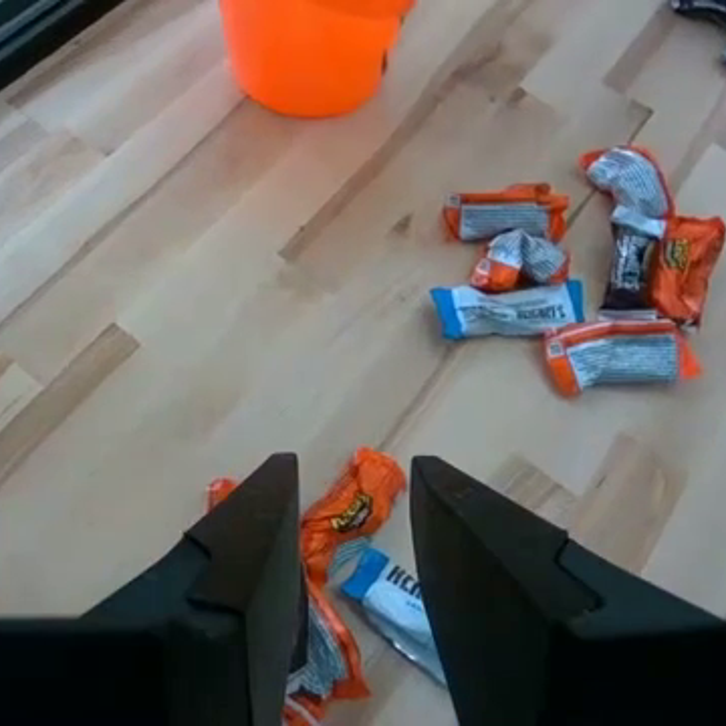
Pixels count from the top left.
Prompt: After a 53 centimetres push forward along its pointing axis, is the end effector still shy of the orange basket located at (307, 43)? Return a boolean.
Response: false

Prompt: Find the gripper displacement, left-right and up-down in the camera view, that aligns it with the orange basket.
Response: 0.6 centimetres left; 10.4 centimetres up

